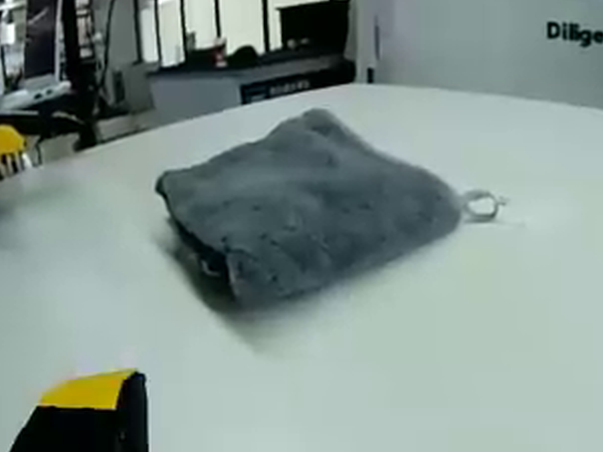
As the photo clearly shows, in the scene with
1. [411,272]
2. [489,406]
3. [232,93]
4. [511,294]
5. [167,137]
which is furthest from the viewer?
[232,93]

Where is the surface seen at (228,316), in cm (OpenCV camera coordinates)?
(-4.6, 5.6, 25.7)

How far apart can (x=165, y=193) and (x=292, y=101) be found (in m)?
0.70

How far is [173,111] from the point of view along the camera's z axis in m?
2.83

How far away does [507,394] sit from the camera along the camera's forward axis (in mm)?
170

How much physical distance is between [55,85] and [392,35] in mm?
2503

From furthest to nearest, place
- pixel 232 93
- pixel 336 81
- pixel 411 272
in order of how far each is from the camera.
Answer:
pixel 336 81, pixel 232 93, pixel 411 272

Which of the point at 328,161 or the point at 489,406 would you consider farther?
the point at 328,161

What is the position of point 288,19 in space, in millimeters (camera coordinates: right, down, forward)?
(-178, -1937, 3682)

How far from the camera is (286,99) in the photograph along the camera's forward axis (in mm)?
1004

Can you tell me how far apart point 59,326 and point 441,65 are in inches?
107.39

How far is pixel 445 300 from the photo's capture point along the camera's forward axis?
9.63 inches

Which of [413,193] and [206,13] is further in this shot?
[206,13]

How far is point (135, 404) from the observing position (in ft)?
0.33

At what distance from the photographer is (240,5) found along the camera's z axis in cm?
451.9

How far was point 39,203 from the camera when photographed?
493 millimetres

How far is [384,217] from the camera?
277mm

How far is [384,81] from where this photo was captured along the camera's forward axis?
9.218ft

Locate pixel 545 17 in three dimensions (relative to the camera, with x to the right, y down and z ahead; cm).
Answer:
(140.0, -122.9, 197.2)

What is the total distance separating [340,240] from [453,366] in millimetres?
102

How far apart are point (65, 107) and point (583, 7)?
2.52 m

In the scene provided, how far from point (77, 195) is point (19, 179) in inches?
9.40
